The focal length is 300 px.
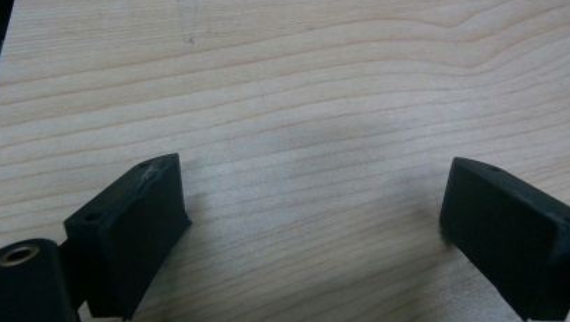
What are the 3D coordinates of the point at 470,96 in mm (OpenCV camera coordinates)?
(76, -26, 123)

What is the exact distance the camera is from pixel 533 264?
6.2 cm

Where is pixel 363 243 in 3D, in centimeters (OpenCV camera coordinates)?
(2.5, 2.7, 9.7)

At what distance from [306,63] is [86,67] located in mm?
94

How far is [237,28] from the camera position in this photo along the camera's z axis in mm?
139

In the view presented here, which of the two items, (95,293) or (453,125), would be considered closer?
(95,293)

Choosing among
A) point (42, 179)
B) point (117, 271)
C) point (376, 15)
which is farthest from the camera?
point (376, 15)

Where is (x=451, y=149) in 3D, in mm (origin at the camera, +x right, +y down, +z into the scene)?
(62, -4, 112)

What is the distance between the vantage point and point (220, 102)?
121mm

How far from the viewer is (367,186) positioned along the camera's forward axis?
0.347 feet

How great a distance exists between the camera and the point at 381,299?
90 mm

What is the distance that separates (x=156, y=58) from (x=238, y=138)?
0.055m

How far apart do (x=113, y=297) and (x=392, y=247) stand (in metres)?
0.078

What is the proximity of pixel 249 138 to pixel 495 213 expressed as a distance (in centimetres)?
7.9

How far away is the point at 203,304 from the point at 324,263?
0.127ft

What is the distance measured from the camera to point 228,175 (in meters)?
0.107

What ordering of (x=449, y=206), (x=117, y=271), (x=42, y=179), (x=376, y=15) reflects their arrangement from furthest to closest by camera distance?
(x=376, y=15) > (x=42, y=179) > (x=449, y=206) > (x=117, y=271)

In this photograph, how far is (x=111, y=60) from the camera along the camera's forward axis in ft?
0.426

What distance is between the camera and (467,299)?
0.090m

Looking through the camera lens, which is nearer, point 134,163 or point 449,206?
point 449,206

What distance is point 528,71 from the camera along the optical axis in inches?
5.06

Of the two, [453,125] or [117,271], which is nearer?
[117,271]
